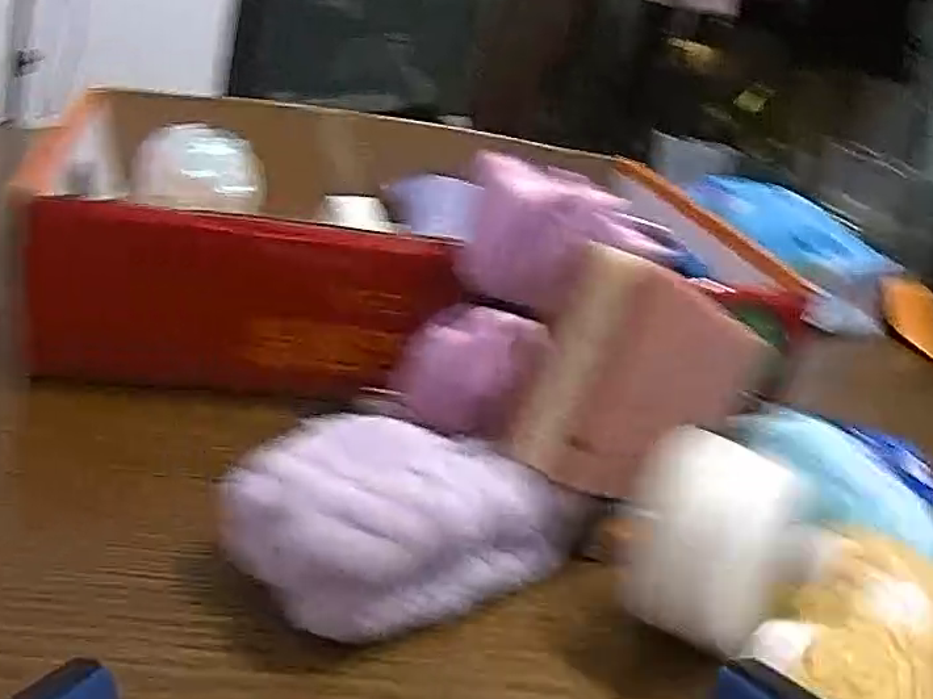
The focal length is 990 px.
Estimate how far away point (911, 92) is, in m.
2.978
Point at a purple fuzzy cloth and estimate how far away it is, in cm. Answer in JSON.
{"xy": [381, 527], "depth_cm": 24.9}
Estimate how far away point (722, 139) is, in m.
3.639
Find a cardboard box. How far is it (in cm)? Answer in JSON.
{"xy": [279, 302], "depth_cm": 34.8}
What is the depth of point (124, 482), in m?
0.304
